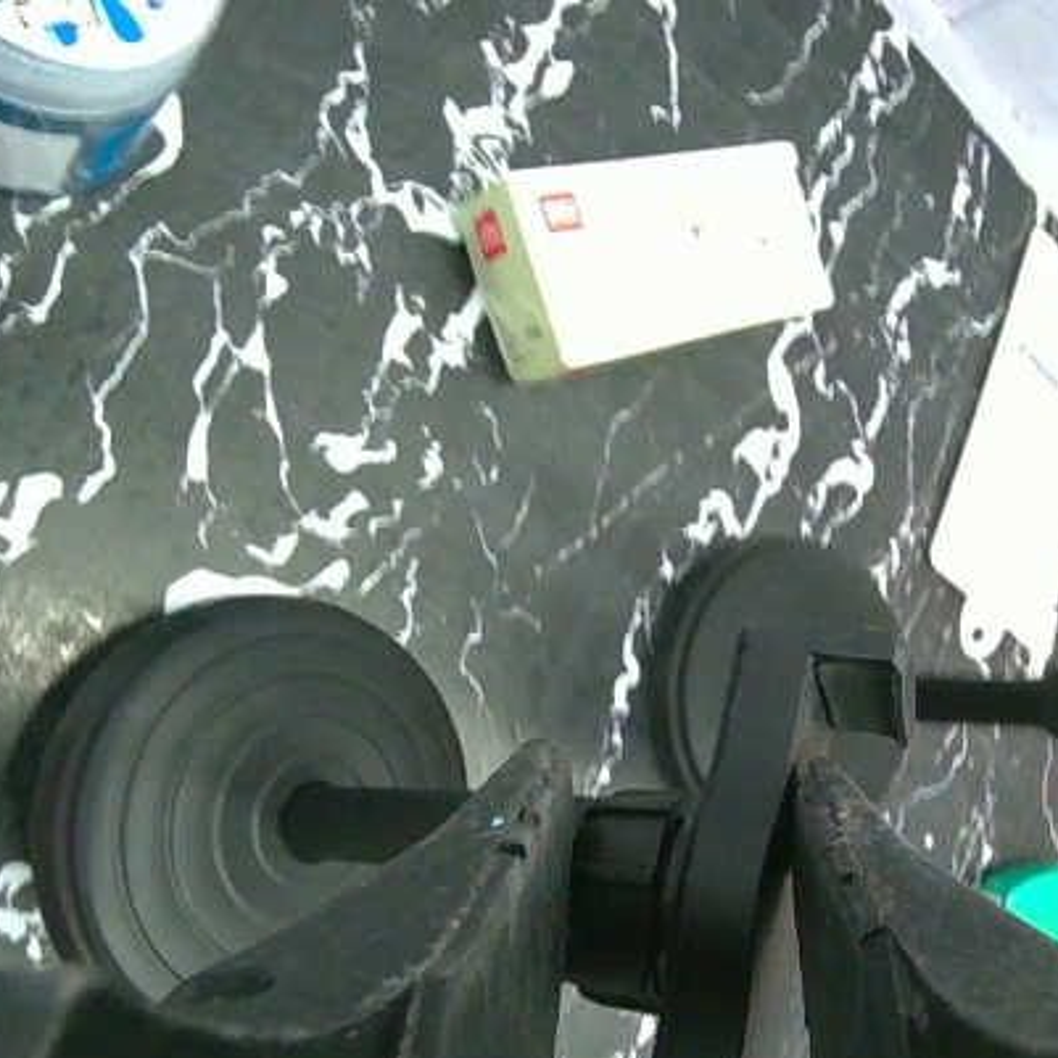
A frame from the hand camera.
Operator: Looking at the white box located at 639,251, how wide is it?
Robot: For the white box located at 639,251, the width is 5.5 centimeters.
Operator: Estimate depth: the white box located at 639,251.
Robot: The white box located at 639,251 appears at a camera distance of 33.7 centimeters.
